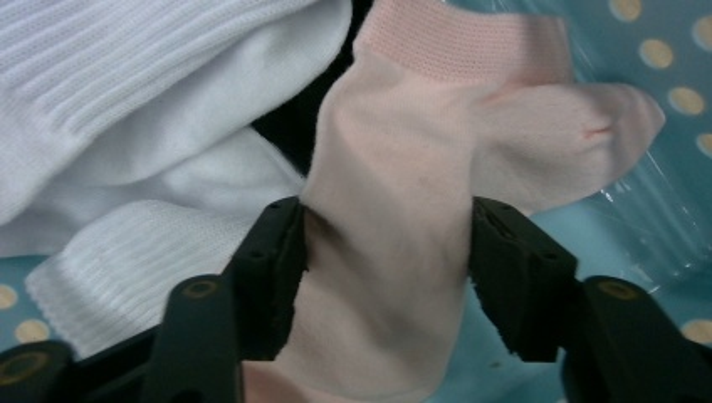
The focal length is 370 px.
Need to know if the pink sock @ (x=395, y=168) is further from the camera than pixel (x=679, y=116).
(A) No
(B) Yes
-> A
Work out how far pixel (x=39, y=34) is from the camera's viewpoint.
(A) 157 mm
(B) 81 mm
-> B
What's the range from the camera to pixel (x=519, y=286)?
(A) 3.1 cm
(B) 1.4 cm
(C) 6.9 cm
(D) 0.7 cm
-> C
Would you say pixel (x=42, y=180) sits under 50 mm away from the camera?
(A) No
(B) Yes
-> A
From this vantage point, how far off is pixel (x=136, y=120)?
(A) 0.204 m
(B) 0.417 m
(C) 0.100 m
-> C
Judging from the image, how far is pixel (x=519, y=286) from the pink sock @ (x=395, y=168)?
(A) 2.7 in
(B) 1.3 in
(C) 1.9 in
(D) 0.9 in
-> B
